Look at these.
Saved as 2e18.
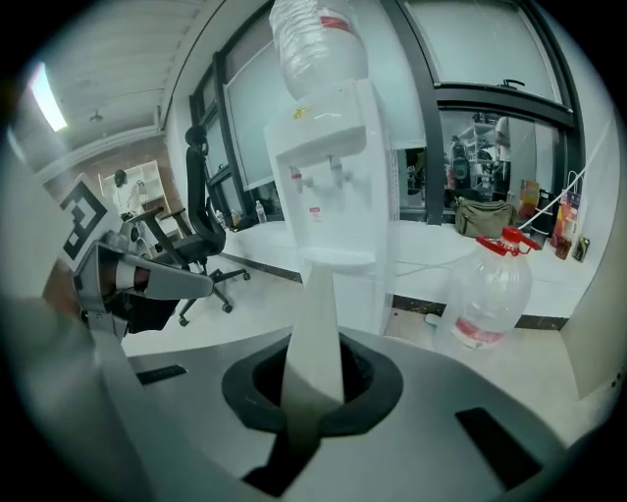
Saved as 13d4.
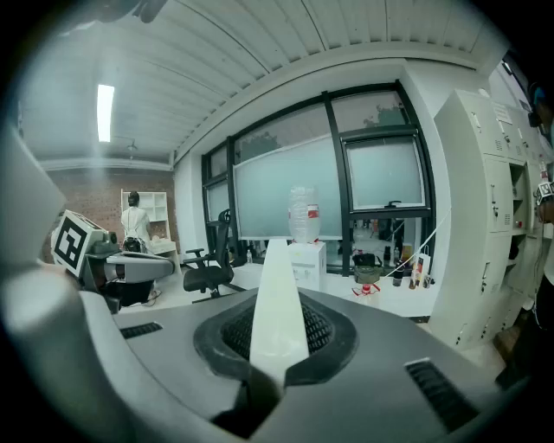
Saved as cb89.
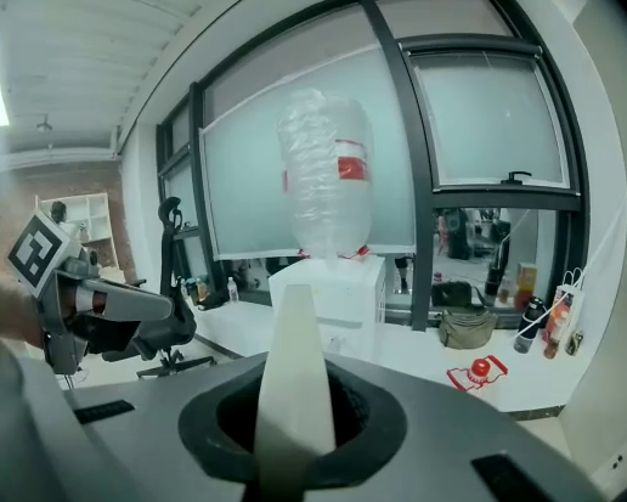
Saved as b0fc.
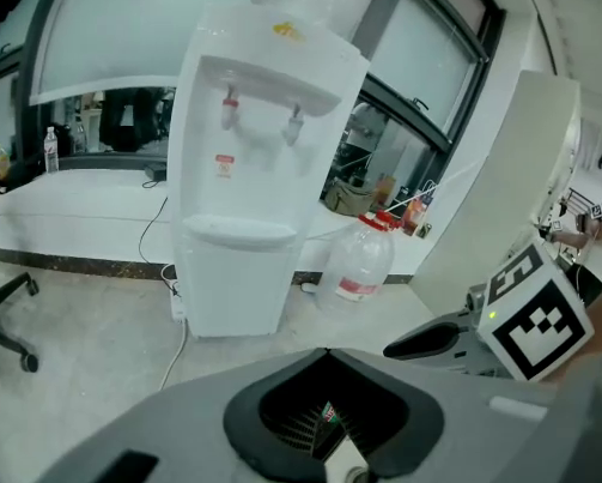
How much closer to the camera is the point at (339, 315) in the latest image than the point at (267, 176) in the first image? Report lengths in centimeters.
50.6 centimetres

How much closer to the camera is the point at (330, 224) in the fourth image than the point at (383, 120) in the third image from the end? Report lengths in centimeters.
17.5 centimetres

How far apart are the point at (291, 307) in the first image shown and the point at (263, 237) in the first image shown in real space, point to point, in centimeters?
approx. 56.0 centimetres

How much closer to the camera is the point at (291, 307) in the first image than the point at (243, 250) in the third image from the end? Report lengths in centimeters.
130.6 centimetres

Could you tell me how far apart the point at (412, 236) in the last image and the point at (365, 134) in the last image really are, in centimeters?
approx. 73.2 centimetres

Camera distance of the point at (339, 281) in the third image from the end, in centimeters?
approx. 124.3 centimetres

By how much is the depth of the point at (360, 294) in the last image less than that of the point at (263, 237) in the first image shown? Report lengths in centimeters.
42.0 centimetres

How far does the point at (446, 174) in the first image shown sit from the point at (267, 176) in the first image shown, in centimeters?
approx. 137.9 centimetres

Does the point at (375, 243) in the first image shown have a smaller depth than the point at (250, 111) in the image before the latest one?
yep

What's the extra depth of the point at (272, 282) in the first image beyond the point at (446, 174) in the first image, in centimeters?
approx. 58.9 centimetres

